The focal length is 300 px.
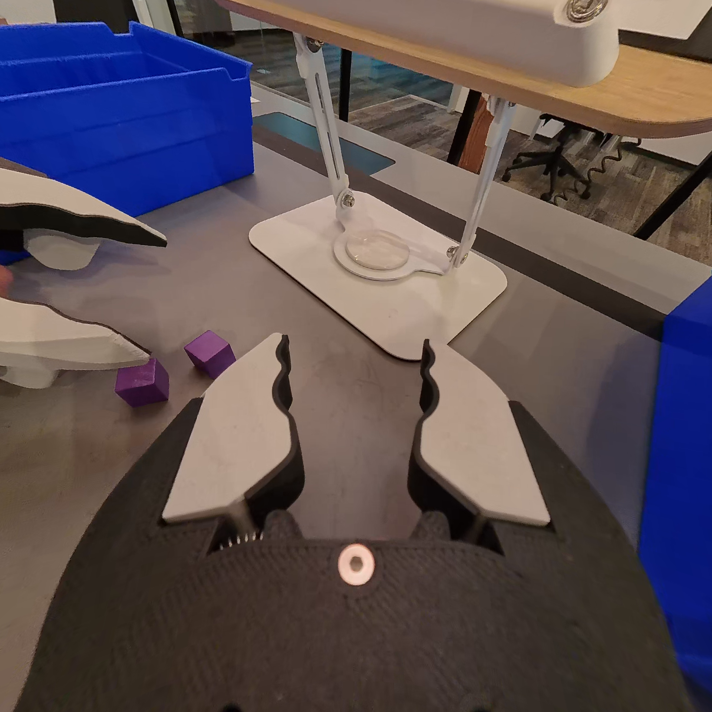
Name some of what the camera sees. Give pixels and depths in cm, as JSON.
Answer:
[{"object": "white stand", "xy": [385, 300], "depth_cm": 25.9}, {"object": "wooden desktop", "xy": [577, 92], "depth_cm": 11.9}]

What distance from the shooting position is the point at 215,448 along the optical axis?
0.246 ft

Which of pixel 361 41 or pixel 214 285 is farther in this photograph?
pixel 214 285

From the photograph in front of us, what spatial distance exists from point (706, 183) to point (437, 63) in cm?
447.5

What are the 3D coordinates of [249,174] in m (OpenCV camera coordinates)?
(-0.135, -0.229, 0.377)

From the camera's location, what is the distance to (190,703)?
0.122 ft

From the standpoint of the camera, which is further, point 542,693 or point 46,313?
point 46,313

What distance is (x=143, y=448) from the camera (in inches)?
6.74

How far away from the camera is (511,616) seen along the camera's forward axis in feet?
0.147

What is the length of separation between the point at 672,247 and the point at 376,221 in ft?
9.107

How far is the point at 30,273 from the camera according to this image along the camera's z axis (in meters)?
0.243

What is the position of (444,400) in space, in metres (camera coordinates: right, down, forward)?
(0.027, 0.014, 0.091)

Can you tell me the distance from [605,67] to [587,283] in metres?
0.246

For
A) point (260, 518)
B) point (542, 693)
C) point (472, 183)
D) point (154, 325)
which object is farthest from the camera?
point (472, 183)

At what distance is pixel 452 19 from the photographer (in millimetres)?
123

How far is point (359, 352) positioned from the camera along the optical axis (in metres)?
0.227

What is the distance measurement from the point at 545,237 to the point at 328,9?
313 millimetres

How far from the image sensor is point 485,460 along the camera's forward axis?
0.073m
